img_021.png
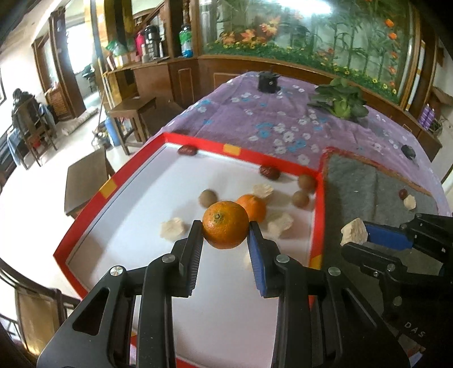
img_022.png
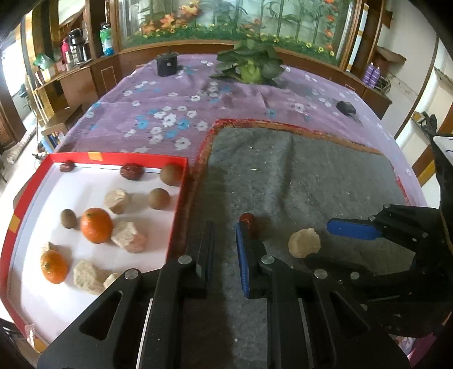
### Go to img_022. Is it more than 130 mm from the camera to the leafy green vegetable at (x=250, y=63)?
Yes.

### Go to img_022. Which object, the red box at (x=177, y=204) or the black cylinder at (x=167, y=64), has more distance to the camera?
The black cylinder.

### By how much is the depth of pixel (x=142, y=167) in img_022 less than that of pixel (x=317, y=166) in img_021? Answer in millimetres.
67 mm.

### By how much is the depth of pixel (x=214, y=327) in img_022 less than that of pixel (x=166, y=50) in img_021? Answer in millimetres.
1074 mm.

